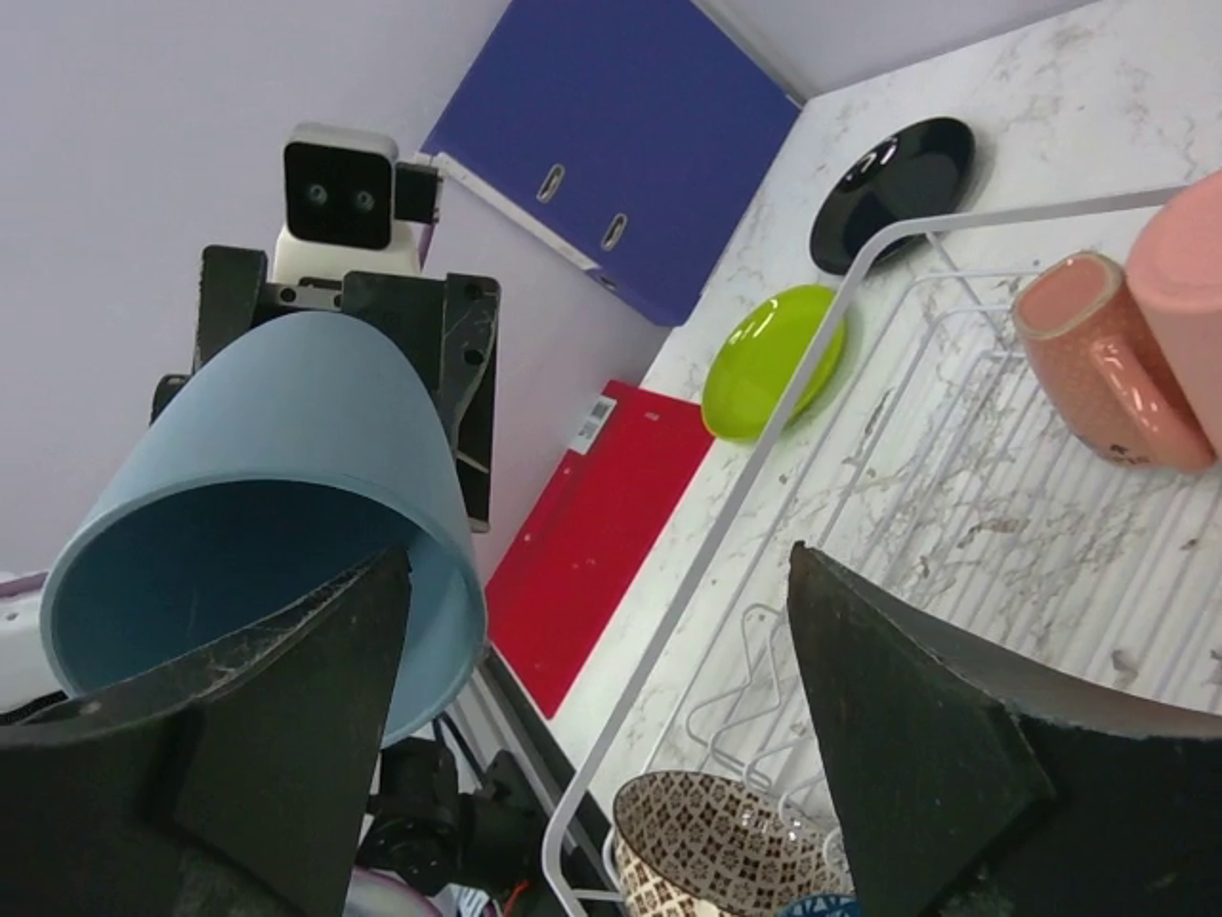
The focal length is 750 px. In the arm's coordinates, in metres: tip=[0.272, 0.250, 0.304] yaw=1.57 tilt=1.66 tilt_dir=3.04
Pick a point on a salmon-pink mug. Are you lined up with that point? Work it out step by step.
Salmon-pink mug: pixel (1108, 363)
Going straight down, the gripper lands at: (1179, 900)
Gap right in the picture ≈ 0.097 m, ignoring height (the point only appears left of the landing spot because of the viewpoint)
Gap up in the picture ≈ 0.153 m
Picture right, in the arm's axes = (cos(yaw), sin(yaw)) = (cos(1.57), sin(1.57)) = (0.001, 1.000)
Picture up, in the arm's axes = (-sin(yaw), cos(yaw)) = (-1.000, 0.001)
Move = gap right · picture right + gap up · picture up = 0.097 · (0.001, 1.000) + 0.153 · (-1.000, 0.001) = (-0.153, 0.097) m
Goal = tip + move = (0.272, 0.250) + (-0.153, 0.097) = (0.119, 0.347) m
Distance to move = √((-0.153)² + 0.097²) = 0.181 m
Lined up (within 0.02 m)? 0.181 ≥ 0.02, so no
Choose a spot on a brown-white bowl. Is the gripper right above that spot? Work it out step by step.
Brown-white bowl: pixel (736, 841)
Going straight down, the gripper lands at: (1179, 900)
Gap right in the picture ≈ -0.176 m
Gap up in the picture ≈ 0.063 m
Picture right, in the arm's axes = (cos(yaw), sin(yaw)) = (cos(1.57), sin(1.57)) = (0.001, 1.000)
Picture up, in the arm's axes = (-sin(yaw), cos(yaw)) = (-1.000, 0.001)
Move = gap right · picture right + gap up · picture up = -0.176 · (0.001, 1.000) + 0.063 · (-1.000, 0.001) = (-0.063, -0.176) m
Goal = tip + move = (0.272, 0.250) + (-0.063, -0.176) = (0.209, 0.074) m
Distance to move = √((-0.063)² + (-0.176)²) = 0.187 m
Lined up (within 0.02 m)? 0.187 ≥ 0.02, so no
